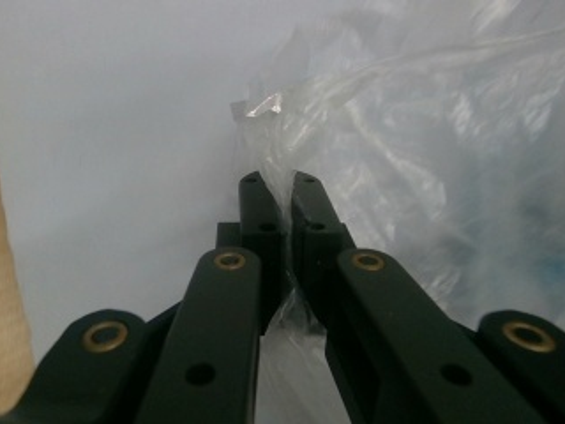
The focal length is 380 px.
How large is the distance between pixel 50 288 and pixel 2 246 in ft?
0.10

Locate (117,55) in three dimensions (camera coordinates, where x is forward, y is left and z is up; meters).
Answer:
(0.159, 0.072, 0.068)

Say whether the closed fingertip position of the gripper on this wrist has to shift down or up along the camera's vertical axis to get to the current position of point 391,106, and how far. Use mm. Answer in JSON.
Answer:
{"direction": "up", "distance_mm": 52}

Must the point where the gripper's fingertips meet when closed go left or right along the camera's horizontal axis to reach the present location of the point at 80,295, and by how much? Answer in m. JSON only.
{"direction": "left", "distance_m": 0.070}

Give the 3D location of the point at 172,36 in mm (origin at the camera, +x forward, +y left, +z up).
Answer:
(169, 50, 80)

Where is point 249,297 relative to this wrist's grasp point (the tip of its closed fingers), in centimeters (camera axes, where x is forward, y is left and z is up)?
(-4.6, 0.6, -0.9)

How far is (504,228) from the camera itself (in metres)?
0.16

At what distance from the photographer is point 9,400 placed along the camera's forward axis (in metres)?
0.12

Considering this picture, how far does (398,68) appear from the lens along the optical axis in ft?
0.57

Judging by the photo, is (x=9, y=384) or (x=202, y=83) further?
(x=202, y=83)

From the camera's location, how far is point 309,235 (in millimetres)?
85

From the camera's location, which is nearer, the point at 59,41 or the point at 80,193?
the point at 80,193

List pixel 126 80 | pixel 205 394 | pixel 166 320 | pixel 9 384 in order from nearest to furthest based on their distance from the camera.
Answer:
pixel 205 394 → pixel 166 320 → pixel 9 384 → pixel 126 80

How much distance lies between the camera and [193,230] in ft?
0.46

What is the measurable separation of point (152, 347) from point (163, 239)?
7.8 centimetres

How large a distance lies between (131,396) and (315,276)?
4.6cm

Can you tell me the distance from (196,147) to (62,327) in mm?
82

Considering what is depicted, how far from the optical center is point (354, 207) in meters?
0.15

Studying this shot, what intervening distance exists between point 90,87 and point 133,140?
3.1cm

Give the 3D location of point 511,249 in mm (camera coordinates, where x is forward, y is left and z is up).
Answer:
(162, -91, -15)

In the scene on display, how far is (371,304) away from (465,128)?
0.13 meters

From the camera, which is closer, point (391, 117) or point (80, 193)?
point (80, 193)

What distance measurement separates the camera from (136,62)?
16.0cm

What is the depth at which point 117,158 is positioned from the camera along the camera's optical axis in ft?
0.47

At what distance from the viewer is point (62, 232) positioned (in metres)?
0.13

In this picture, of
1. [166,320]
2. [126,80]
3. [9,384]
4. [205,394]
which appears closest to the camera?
[205,394]

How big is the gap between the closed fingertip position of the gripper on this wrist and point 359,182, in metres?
0.05
